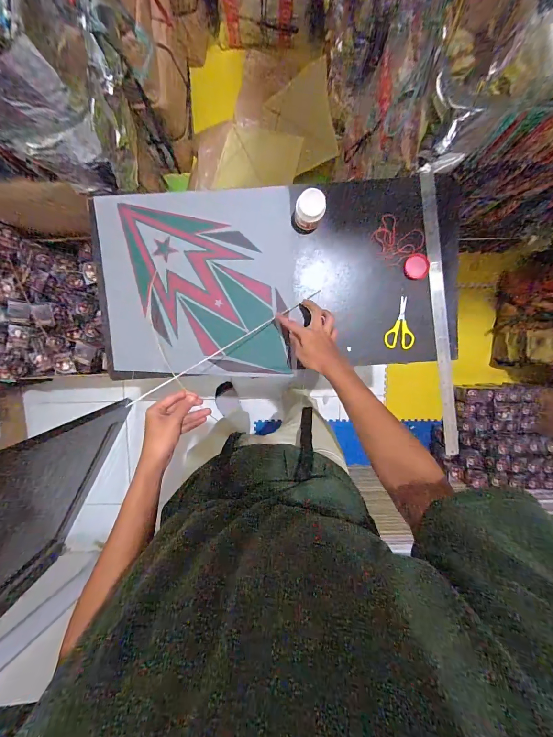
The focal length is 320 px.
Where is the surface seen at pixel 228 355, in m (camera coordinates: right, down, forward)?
(-0.108, -0.029, 0.706)

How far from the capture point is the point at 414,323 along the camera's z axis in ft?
2.326

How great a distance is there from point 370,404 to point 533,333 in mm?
1098

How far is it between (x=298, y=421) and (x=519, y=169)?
0.773 meters

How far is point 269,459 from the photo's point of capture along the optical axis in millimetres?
496

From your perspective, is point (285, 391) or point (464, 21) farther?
point (285, 391)

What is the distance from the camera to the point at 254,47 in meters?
1.248

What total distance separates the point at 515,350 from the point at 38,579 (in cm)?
224.6

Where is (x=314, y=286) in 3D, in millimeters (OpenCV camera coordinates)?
(85, -183, 706)

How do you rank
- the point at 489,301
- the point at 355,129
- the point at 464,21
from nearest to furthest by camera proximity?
the point at 464,21, the point at 355,129, the point at 489,301

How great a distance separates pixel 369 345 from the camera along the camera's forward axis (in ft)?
2.339

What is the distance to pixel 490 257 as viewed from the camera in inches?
56.73

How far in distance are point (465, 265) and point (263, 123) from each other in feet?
3.822

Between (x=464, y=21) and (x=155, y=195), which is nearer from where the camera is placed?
(x=464, y=21)

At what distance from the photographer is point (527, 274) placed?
1268mm

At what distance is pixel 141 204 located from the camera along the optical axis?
2.201 ft

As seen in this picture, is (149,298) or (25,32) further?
(149,298)

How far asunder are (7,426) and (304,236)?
152.5 cm

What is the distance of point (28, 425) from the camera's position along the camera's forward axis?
1.469 m

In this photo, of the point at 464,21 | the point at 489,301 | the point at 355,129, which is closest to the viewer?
the point at 464,21

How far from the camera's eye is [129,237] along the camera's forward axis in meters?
0.679

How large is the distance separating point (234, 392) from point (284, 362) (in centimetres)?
74.8

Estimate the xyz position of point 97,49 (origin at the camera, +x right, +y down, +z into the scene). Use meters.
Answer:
(-0.311, -0.555, 0.550)
